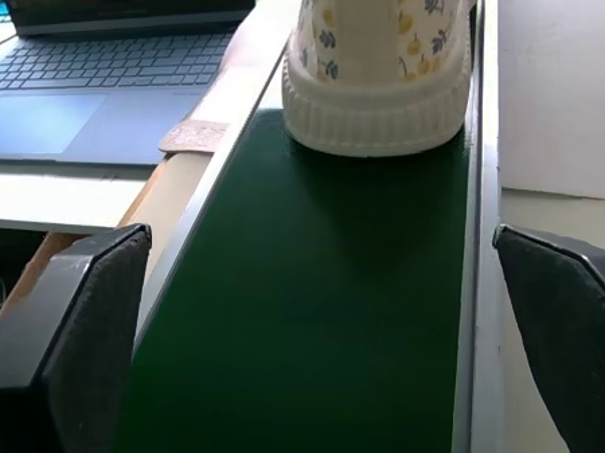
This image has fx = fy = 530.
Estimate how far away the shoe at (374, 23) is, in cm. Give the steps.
Real size ≈ 6.0 cm
Endpoints: (299, 21), (469, 27)
Size in the image = √((469 − 299)² + (27 − 21)²) = 170 px
Depth = focal length × real size / size in the image = 530 × 6.0 / 170 = 18.7 cm
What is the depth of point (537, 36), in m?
0.316
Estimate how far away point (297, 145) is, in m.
0.217
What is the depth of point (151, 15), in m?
0.545
